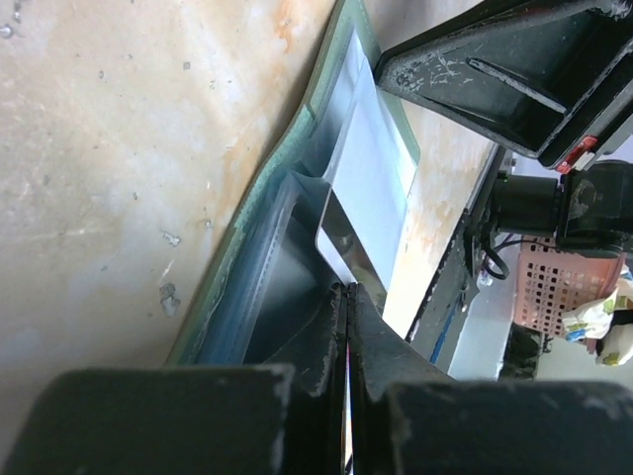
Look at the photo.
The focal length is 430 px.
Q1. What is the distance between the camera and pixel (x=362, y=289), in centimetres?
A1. 13.6 centimetres.

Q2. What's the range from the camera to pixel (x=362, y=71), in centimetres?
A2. 15.6 centimetres.

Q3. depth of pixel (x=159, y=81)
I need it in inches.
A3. 3.7 inches.

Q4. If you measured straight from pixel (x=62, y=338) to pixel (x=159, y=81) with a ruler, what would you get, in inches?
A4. 2.2 inches.

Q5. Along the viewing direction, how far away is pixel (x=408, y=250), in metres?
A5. 0.261 metres.

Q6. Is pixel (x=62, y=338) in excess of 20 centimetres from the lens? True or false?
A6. False.

